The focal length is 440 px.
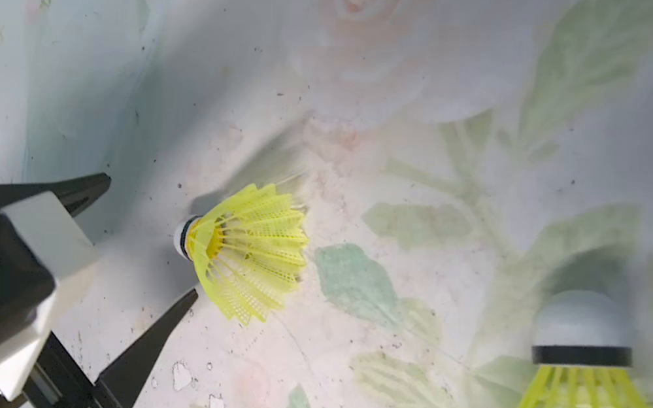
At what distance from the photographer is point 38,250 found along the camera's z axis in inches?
5.16

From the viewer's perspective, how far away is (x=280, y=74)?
0.25 m

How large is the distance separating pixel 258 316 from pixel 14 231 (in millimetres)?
151

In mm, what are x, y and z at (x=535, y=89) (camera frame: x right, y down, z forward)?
(73, -37, 198)

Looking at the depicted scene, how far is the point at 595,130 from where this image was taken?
0.19 metres

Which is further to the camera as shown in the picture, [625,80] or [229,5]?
[229,5]

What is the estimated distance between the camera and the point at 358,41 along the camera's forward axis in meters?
0.23

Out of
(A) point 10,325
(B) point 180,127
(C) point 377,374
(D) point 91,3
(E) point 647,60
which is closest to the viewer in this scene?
(A) point 10,325

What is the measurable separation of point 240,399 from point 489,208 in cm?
16.9

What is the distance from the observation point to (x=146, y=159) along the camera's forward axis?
303 millimetres

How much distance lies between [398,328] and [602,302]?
0.250 feet

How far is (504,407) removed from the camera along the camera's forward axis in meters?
0.20

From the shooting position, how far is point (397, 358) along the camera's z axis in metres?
0.22

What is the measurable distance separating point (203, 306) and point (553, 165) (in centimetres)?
19.3

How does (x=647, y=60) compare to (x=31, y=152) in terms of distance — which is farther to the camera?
(x=31, y=152)

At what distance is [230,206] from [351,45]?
0.10m

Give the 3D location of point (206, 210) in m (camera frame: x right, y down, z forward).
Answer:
(-0.076, 0.004, 0.275)

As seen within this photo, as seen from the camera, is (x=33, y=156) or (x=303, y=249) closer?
(x=303, y=249)

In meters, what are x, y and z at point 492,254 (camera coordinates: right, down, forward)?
(0.064, 0.021, 0.201)

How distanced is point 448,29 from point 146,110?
0.635ft

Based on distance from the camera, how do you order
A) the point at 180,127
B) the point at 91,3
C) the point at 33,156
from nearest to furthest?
the point at 180,127 < the point at 91,3 < the point at 33,156

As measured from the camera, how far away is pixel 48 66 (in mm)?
366

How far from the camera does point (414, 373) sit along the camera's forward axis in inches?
8.38
